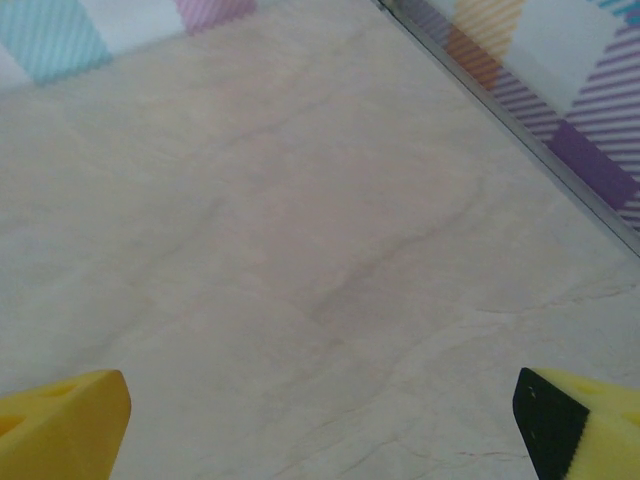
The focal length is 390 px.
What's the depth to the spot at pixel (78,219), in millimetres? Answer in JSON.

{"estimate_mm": 329}

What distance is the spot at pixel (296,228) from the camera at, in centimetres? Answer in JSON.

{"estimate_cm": 30.3}

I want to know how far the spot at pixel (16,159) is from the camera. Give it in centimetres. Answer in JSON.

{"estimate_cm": 37.4}

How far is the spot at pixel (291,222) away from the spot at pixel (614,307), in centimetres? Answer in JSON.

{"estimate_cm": 22.5}

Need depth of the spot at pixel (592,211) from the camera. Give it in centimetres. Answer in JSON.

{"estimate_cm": 30.5}

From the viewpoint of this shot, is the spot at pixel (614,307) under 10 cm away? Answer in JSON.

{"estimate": false}

